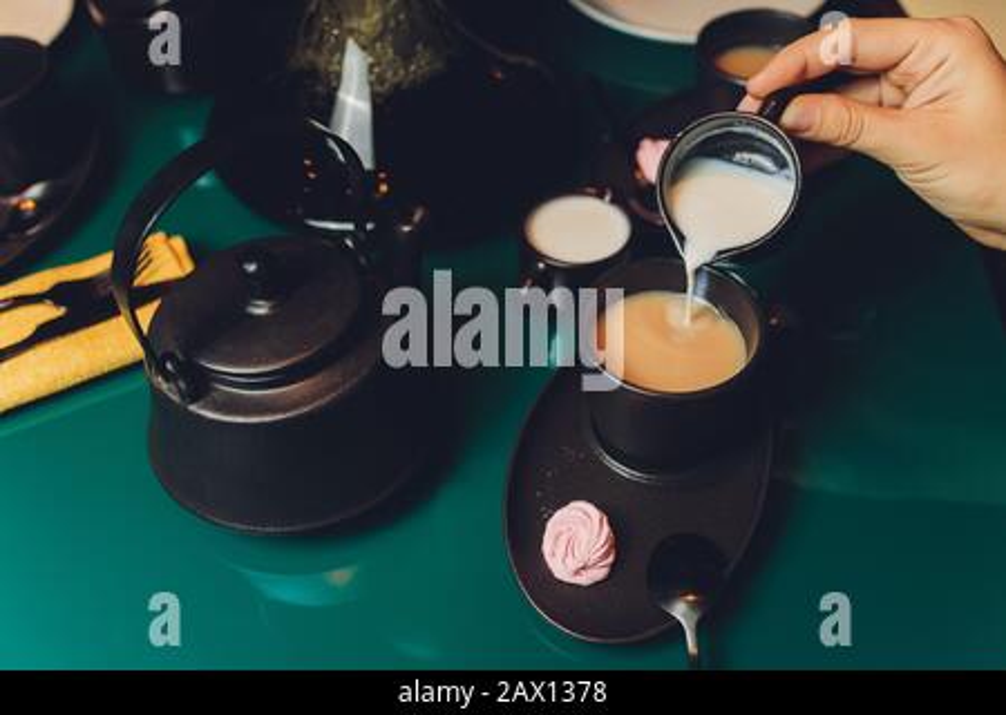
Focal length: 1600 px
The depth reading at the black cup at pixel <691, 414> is 75.4 cm.
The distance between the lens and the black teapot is 73.8 cm.
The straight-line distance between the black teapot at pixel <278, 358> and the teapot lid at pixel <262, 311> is 2.8 cm.
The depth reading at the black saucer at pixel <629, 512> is 80.1 cm.
